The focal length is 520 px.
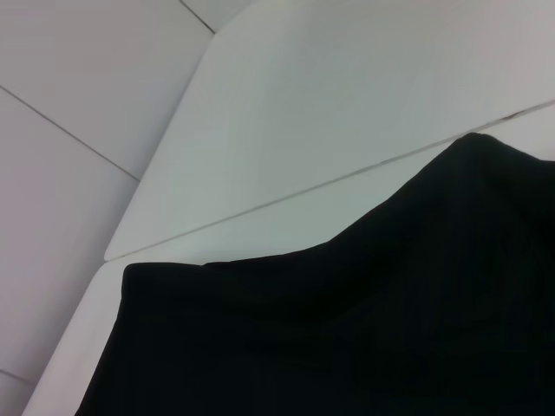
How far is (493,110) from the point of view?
402mm

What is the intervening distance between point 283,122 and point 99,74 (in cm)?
47.7

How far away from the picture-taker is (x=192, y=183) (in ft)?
2.555

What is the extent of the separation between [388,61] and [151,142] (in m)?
0.599

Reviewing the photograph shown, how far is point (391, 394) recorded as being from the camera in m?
0.316

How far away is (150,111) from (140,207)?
0.237 metres

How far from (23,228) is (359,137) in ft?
2.012

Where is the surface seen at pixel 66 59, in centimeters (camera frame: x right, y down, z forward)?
(-38.2, -26.6, 93.6)

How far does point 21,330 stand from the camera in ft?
2.777

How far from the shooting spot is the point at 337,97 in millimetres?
596

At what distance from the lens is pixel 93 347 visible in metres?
0.714

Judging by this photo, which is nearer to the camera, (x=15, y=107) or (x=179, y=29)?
(x=15, y=107)

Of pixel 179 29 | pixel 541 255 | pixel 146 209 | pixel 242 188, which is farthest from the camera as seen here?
pixel 179 29

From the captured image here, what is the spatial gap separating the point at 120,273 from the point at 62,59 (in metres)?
0.412

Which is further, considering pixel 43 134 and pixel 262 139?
pixel 43 134

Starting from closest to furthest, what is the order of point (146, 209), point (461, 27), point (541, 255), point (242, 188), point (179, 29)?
point (541, 255) → point (461, 27) → point (242, 188) → point (146, 209) → point (179, 29)

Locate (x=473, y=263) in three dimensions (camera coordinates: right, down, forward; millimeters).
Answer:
(113, 32, 312)

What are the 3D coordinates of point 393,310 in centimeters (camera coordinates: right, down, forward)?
(7.3, 6.6, 34.7)

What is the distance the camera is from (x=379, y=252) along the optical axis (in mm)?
356

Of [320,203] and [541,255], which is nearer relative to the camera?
[541,255]

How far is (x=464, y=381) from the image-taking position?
0.288 meters

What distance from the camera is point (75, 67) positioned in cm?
94.4

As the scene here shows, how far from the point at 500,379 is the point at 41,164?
2.693ft
